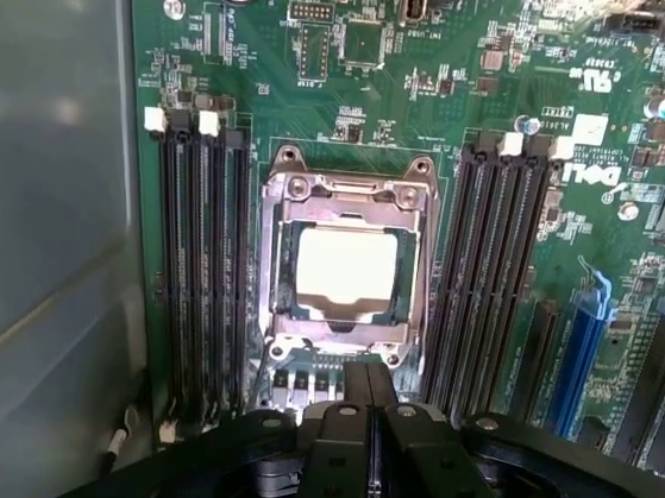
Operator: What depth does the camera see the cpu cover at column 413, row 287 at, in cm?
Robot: 21.0 cm from the camera.
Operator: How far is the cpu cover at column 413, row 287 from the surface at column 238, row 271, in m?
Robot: Roughly 0.078 m.
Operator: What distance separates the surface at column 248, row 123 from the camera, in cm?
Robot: Around 18.9 cm.
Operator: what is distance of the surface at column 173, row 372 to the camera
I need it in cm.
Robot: I'd estimate 22.8 cm.
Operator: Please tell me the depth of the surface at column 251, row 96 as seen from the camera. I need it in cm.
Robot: Estimated at 18.5 cm.
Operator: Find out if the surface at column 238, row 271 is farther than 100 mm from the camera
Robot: Yes.
